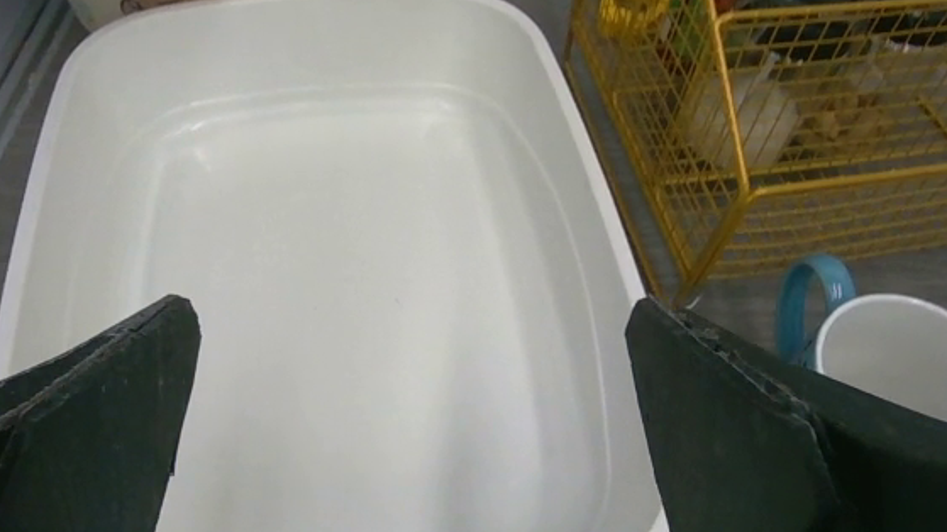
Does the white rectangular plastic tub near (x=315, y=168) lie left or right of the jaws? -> left
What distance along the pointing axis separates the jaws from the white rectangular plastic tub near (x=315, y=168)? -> about 9.7in
